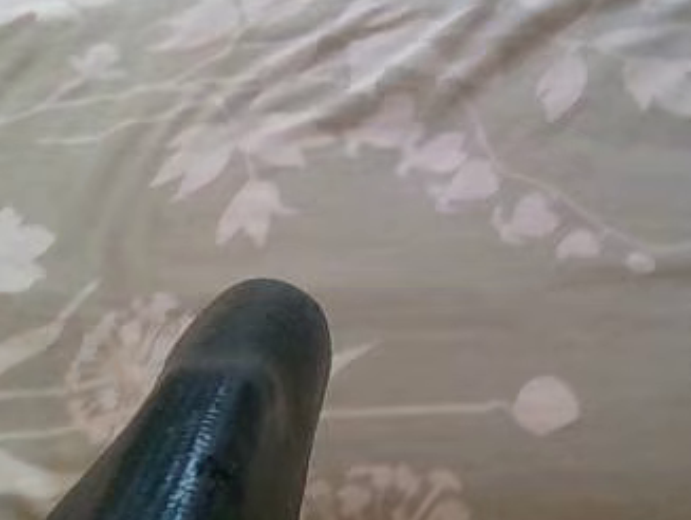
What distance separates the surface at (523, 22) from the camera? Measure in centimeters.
Approximately 37.2 cm.
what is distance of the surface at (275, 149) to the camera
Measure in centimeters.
It's 36.1 cm away.
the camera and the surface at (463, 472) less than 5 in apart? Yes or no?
no
